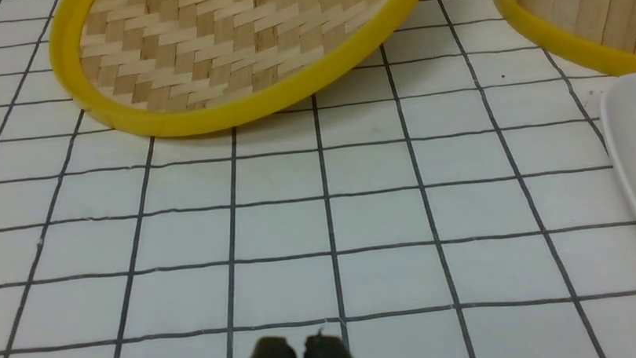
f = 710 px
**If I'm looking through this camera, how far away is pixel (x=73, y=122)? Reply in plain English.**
From where the picture was taken, pixel (x=73, y=122) is about 41.8 centimetres away.

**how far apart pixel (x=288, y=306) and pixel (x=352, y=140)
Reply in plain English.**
The vector from pixel (x=288, y=306) to pixel (x=352, y=140) has a length of 12.1 centimetres.

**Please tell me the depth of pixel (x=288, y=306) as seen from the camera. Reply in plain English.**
The range from the camera to pixel (x=288, y=306) is 30.2 centimetres.

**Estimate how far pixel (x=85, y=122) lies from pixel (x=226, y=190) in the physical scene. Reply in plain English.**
A string stretched from pixel (x=226, y=190) to pixel (x=85, y=122) would measure 11.2 centimetres.

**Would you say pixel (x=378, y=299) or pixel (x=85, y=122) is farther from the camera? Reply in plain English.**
Comparing how far pixel (x=378, y=299) and pixel (x=85, y=122) are from the camera, the farther is pixel (x=85, y=122).

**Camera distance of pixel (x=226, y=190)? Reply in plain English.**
Pixel (x=226, y=190) appears at a camera distance of 36.4 centimetres.

